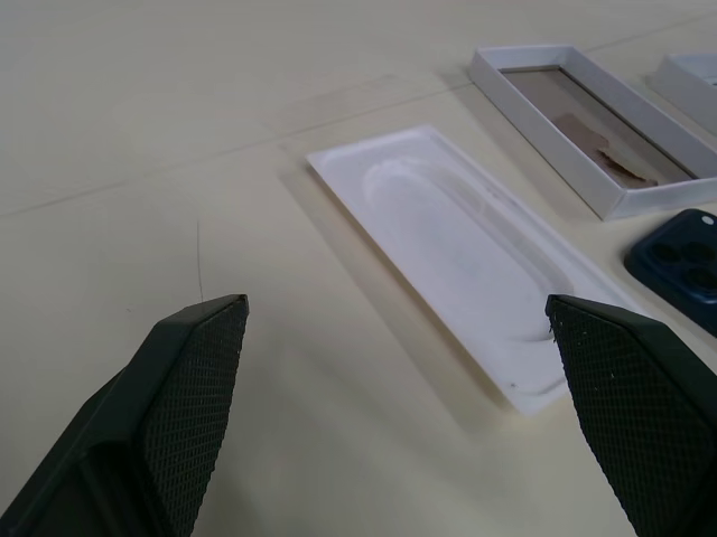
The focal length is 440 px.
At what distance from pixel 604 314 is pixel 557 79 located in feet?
1.020

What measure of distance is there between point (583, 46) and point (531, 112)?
0.163 metres

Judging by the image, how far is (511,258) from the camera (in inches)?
8.24

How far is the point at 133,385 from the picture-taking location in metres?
0.062

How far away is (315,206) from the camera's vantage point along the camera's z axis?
218mm

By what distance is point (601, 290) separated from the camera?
204 millimetres

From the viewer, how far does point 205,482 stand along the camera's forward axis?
0.077 metres

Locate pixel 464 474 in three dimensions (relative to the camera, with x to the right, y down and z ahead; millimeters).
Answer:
(34, 67, 142)

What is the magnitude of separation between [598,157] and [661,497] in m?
0.253

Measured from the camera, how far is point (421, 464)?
143 mm

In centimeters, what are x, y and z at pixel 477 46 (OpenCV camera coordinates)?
(9.7, -18.2, 35.3)

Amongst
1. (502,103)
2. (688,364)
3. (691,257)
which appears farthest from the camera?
(502,103)

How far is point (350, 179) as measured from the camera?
232 mm

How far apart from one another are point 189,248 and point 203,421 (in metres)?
0.131

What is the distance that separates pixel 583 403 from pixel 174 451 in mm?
75

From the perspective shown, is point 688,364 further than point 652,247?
No

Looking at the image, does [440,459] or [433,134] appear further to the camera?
[433,134]

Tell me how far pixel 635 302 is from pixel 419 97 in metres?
0.183

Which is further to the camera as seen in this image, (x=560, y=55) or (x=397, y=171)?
(x=560, y=55)

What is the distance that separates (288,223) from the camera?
0.209 meters

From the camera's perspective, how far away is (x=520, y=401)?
0.161m

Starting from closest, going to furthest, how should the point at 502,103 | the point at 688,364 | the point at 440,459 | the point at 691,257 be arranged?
the point at 688,364
the point at 440,459
the point at 691,257
the point at 502,103

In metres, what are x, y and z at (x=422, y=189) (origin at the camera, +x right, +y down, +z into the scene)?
(0.034, -0.043, 0.234)
